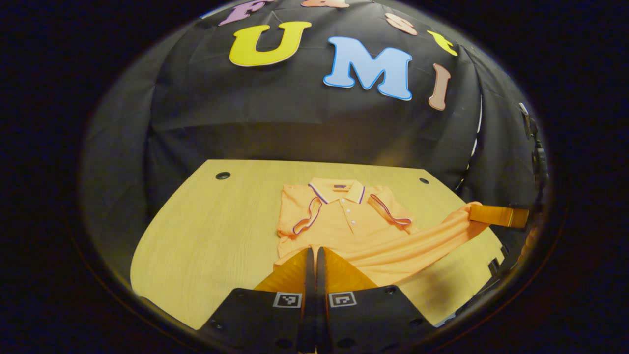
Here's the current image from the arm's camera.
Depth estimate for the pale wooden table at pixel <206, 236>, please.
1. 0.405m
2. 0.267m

2

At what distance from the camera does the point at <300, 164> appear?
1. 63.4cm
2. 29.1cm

1

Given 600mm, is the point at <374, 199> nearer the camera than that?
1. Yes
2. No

1

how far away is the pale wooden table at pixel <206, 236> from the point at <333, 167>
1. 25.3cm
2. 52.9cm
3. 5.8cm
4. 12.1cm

2

